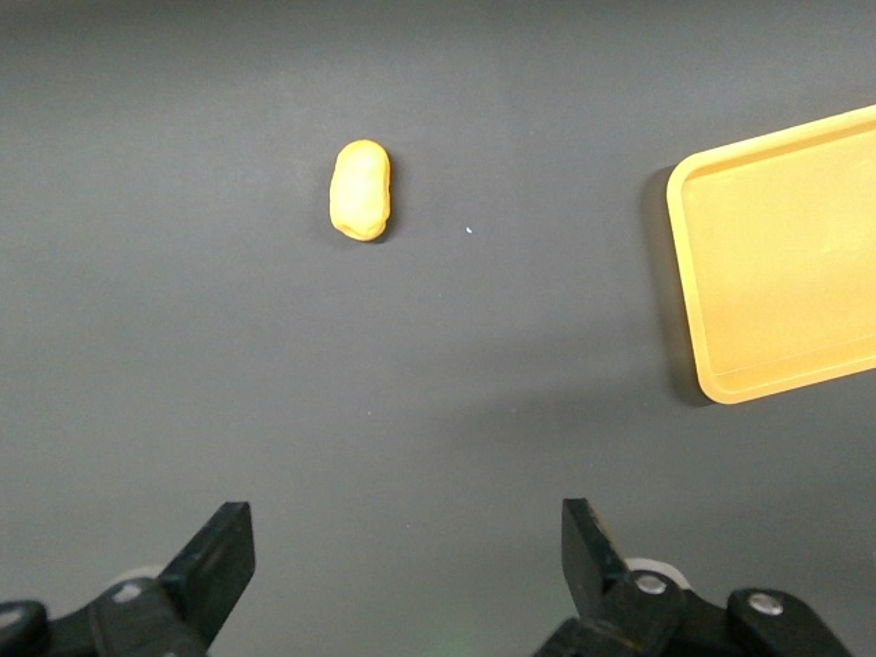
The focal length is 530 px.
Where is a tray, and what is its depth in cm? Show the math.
Position in the image: (771, 211)
Edges: (767, 134), (810, 382)
Apparent size = √((810 − 767)² + (382 − 134)²) = 252 px
Physical size ≈ 26.1 cm
Distance from the camera = focal length × physical size ÷ apparent size = 530 × 26.1 ÷ 252 = 54.9 cm
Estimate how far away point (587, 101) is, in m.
0.528
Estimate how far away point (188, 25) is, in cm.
51.0
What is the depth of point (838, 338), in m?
0.574
